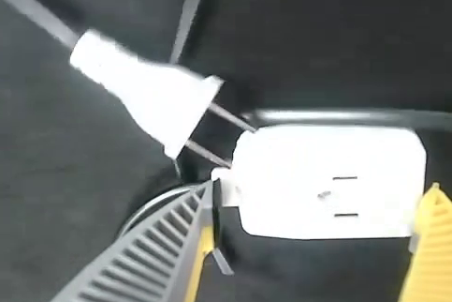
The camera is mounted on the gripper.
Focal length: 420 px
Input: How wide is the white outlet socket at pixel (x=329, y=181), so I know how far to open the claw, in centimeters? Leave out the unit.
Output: 3.3
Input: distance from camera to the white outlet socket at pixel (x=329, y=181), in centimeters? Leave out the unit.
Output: 11.5
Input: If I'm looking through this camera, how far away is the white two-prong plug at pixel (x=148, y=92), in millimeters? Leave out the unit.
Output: 111
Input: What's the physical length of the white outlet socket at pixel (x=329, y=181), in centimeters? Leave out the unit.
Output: 5.4
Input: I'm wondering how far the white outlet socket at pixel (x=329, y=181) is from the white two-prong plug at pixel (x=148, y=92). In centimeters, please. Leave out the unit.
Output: 5.4
